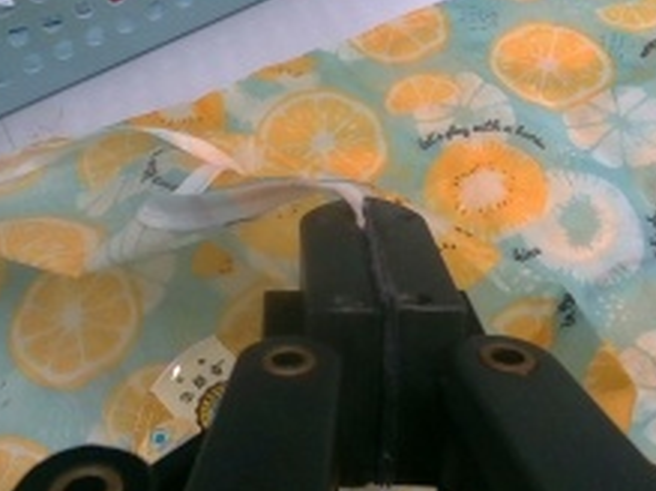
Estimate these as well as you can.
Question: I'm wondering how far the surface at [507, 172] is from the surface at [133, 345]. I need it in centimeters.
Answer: Somewhere around 15.5 cm.

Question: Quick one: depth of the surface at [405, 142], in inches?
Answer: I'd estimate 10.5 in.

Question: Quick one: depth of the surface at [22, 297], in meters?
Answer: Depth: 0.235 m.

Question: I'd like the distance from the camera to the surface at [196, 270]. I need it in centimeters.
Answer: The depth is 23.5 cm.

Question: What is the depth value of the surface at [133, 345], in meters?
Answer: The surface at [133, 345] sits about 0.223 m away.

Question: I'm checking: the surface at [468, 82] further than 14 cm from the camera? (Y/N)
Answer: Y

